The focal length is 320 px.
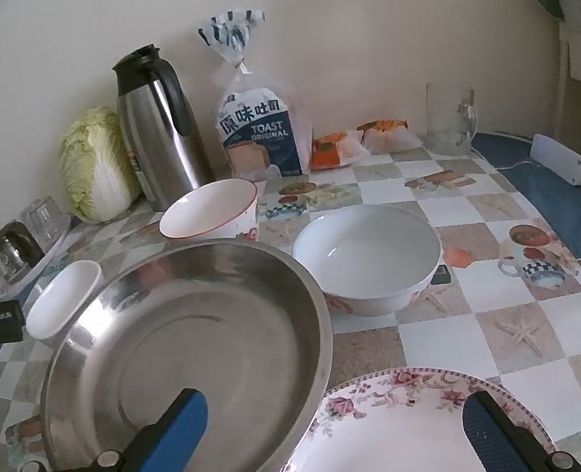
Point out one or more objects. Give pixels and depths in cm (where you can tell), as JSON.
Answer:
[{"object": "large steel basin", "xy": [191, 349], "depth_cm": 23.0}, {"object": "glass mug", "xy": [448, 120]}, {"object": "toast bag", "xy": [259, 125], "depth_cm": 45.3}, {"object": "red-rimmed bowl", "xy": [209, 211], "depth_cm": 38.5}, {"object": "round white bowl", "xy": [368, 255], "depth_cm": 27.0}]

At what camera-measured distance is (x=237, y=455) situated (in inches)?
6.10

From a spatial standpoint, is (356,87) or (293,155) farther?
(356,87)

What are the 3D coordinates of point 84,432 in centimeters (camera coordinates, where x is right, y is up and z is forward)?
(-16.0, -13.1, 16.7)

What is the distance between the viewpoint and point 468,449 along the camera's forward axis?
138 mm

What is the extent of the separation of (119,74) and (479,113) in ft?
2.114

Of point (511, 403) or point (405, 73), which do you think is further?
point (405, 73)

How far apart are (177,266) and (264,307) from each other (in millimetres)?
99

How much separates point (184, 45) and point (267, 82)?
0.202m

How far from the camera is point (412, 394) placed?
0.171 metres

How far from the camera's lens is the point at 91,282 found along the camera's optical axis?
314 mm

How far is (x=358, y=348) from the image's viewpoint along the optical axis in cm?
22.9

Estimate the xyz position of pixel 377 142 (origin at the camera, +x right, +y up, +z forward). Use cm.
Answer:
(13.8, 16.1, 50.6)

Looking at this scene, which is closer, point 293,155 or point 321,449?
point 321,449

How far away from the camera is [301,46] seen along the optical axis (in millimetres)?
490

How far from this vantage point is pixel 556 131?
1.610 ft

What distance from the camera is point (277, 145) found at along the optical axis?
0.470m

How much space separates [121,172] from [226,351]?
0.443 m
